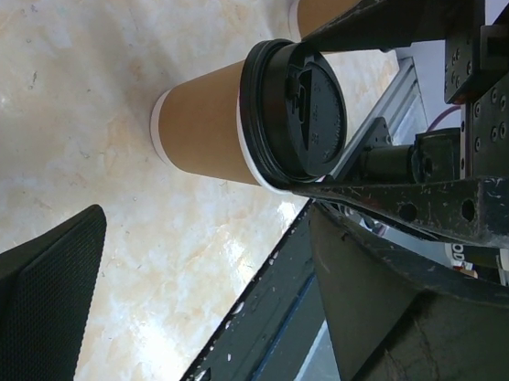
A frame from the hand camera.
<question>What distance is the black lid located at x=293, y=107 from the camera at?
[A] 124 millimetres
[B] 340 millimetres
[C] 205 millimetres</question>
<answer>C</answer>
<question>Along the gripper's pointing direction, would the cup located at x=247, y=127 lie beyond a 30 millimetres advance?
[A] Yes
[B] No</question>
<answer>A</answer>
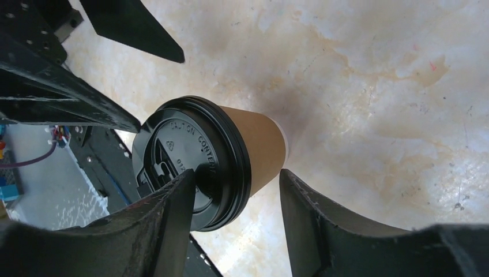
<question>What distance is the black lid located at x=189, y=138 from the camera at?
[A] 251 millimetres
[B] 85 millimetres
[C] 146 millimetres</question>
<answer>C</answer>
